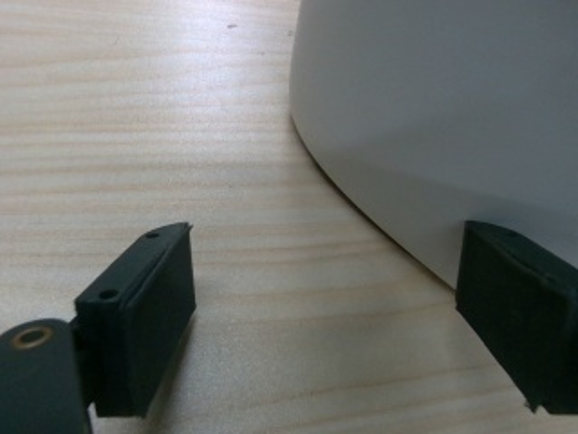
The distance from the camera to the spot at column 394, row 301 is 12.4 cm.
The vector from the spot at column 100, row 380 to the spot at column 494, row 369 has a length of 10.9 cm.
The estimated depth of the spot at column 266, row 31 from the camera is 19.3 cm.
